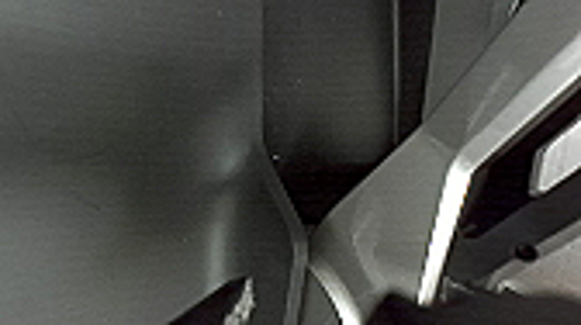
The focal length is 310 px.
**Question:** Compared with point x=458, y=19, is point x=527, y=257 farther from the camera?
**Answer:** no

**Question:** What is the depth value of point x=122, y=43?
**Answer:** About 145 millimetres from the camera.

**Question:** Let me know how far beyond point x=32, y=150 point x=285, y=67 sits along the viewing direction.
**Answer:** 110 millimetres more distance.

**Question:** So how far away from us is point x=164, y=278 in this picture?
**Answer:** Somewhere near 178 millimetres.

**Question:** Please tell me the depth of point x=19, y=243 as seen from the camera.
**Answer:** About 135 millimetres from the camera.

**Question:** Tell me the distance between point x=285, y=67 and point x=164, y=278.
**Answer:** They're about 171 millimetres apart.

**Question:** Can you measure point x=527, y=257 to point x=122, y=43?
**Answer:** ~207 millimetres

